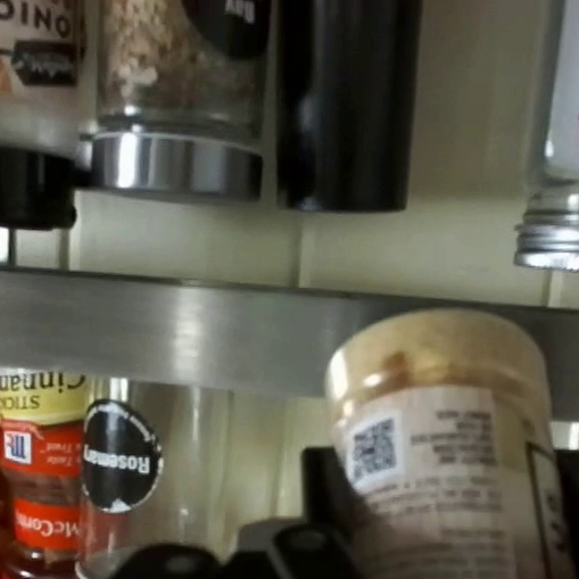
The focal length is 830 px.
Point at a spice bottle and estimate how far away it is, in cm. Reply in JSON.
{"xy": [462, 527], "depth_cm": 14.0}
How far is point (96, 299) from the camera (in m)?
0.21
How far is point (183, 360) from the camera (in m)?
0.21
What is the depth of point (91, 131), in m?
0.23
